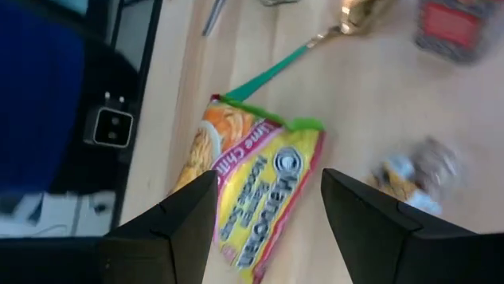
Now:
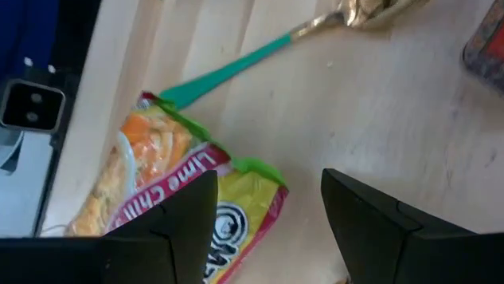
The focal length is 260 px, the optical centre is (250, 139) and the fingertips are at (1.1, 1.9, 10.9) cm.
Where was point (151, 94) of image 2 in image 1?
[219, 95]
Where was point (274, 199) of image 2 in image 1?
[317, 140]
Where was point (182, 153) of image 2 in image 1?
[250, 125]
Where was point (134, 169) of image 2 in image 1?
[219, 140]
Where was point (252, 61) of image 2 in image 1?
[282, 66]
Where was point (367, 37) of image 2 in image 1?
[358, 39]
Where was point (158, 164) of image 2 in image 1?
[235, 134]
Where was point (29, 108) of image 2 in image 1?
[110, 128]
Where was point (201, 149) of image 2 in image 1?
[262, 121]
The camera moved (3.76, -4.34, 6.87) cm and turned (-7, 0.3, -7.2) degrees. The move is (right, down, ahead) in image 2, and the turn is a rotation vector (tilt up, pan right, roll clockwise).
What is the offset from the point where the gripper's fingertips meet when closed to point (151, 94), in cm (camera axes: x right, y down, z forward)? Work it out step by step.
Same point in image 1: (219, 95)
Lens distortion: small
Corrected for the turn = (219, 95) rotated by (7, -0.3, 7.2) degrees = (225, 58)
Parallax in x = 225 - 151 = 74 px
Pixels from centre = 225 - 250 = -25 px
Depth = (focal length * move right - pixels from centre * move ahead) / parallax = (260 * 3.76 - (-25) * 6.87) / 74 = (977.6 - (-171.75)) / 74 = 1149.35 / 74 = 15.5 cm
Right of the camera = (x - centre x) * depth / focal length = (151 - 250) * 15.5 / 260 = -5.9 cm
Down from the camera = (y - centre y) * depth / focal length = (94 - 139) * 15.5 / 260 = -2.7 cm
From the fingertips = (right, down, depth) - fingertips = (-5.9, -2.7, 15.5) - (1.1, 1.9, 10.9) = (-7.0, -4.6, 4.6) cm
Between the fingers? no
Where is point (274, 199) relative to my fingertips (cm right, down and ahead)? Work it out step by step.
Same point in image 1: (317, 140)
Lens distortion: small
Corrected for the turn = (317, 140) rotated by (7, -0.3, 7.2) degrees = (317, 117)
Parallax in y = 117 - 199 = -82 px
Pixels from centre = 117 - 139 = -22 px
Depth = (focal length * move down - pixels from centre * move ahead) / parallax = (260 * (-4.34) - (-22) * 6.87) / (-82) = (-1128.4 - (-151.14)) / (-82) = -977.26 / (-82) = 11.9 cm
Right of the camera = (x - centre x) * depth / focal length = (274 - 250) * 11.9 / 260 = 1.1 cm
Down from the camera = (y - centre y) * depth / focal length = (199 - 139) * 11.9 / 260 = 2.7 cm
From the fingertips = (right, down, depth) - fingertips = (1.1, 2.7, 11.9) - (1.1, 1.9, 10.9) = (0.0, 0.8, 1.0) cm
Between the fingers? maybe
